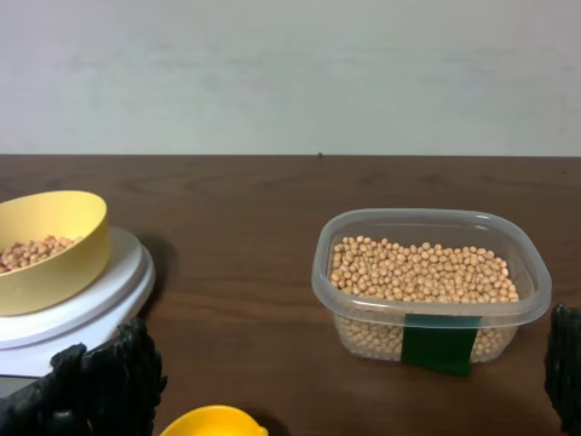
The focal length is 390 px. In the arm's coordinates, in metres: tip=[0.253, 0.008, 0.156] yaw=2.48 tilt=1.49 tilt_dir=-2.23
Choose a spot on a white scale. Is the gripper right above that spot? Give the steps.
White scale: at (9, 344)
Spot straight below the gripper: below the image
Offset right in the image ≈ -0.236 m
Offset up in the image ≈ 0.127 m
Image right, in the arm's axes = (cos(yaw), sin(yaw)) = (cos(2.48), sin(2.48)) = (-0.789, 0.614)
Image up, in the arm's axes = (-sin(yaw), cos(yaw)) = (-0.614, -0.789)
Move = offset right · image right + offset up · image up = -0.236 · (-0.789, 0.614) + 0.127 · (-0.614, -0.789) = (0.108, -0.245) m
Target = tip + move = (0.253, 0.008) + (0.108, -0.245) = (0.361, -0.237) m
Length of the move = √(0.108² + (-0.245)²) = 0.268 m
Lined up (within 0.02 m)? 0.268 ≥ 0.02, so no
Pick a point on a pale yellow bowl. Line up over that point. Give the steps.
Pale yellow bowl: at (62, 212)
Spot straight below the gripper: below the image
Offset right in the image ≈ -0.248 m
Offset up in the image ≈ 0.232 m
Image right, in the arm's axes = (cos(yaw), sin(yaw)) = (cos(2.48), sin(2.48)) = (-0.789, 0.614)
Image up, in the arm's axes = (-sin(yaw), cos(yaw)) = (-0.614, -0.789)
Move = offset right · image right + offset up · image up = -0.248 · (-0.789, 0.614) + 0.232 · (-0.614, -0.789) = (0.053, -0.335) m
Target = tip + move = (0.253, 0.008) + (0.053, -0.335) = (0.306, -0.327) m
Length of the move = √(0.053² + (-0.335)²) = 0.339 m
Already lined up (within 0.02 m)? 0.339 ≥ 0.02, so no
